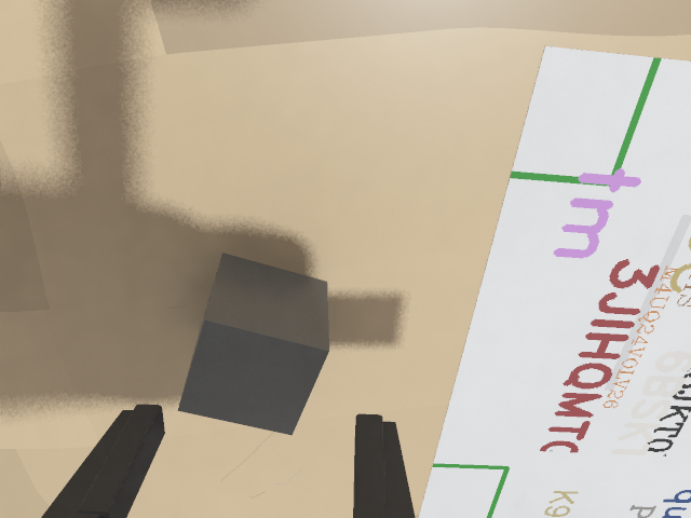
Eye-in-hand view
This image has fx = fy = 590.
The z-distance from the camera to the cube at x=258, y=346 is 0.12 meters.
Measured from the camera, point x=656, y=278 is 0.15 meters away.
distance from point x=656, y=278 to the cube at x=258, y=346 is roughly 0.10 meters
The actual distance between point x=574, y=26 and point x=245, y=362 is close to 0.10 meters.
The picture puts point x=245, y=362 at a depth of 0.13 meters.
The camera is separated from point x=174, y=63 by 0.12 meters.
Relative to point x=574, y=26, point x=595, y=371 is further back by 0.05 meters.
